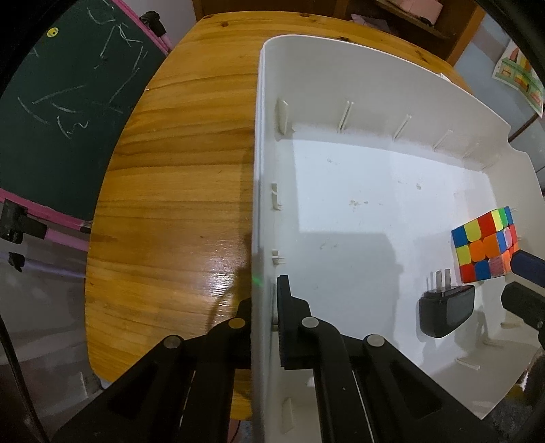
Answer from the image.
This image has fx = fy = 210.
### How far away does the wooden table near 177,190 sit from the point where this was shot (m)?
Depth: 0.153 m.

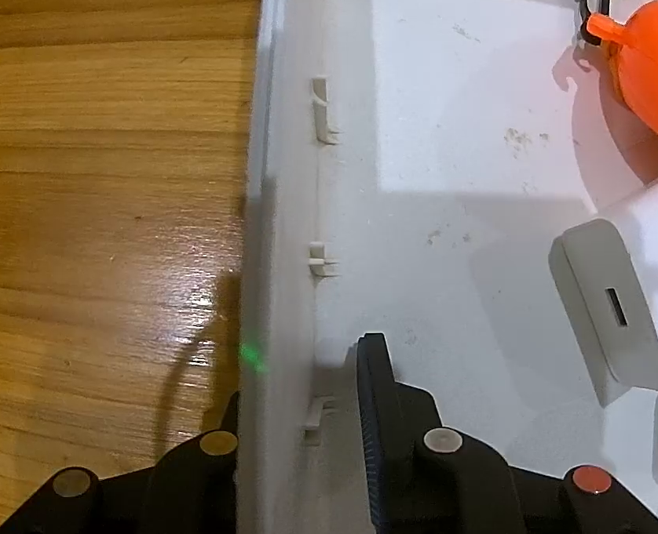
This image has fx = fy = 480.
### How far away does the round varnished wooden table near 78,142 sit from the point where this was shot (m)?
Depth: 0.134 m.

